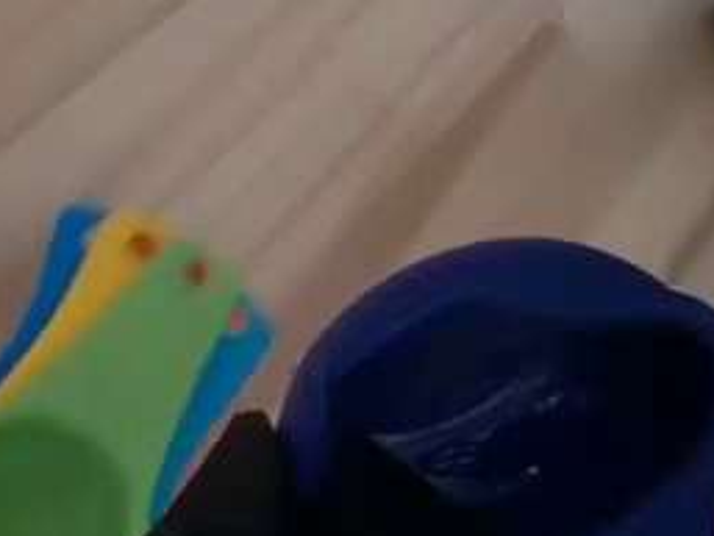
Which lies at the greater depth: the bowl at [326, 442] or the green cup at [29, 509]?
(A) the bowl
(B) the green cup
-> B
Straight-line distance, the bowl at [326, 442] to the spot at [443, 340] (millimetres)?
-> 27 millimetres
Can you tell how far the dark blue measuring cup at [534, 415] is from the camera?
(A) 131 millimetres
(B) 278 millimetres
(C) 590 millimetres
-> A
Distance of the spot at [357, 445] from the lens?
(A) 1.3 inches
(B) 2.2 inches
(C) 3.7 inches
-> C
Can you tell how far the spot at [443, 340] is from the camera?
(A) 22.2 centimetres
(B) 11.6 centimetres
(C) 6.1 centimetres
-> B
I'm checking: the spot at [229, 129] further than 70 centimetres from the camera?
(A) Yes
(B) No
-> B
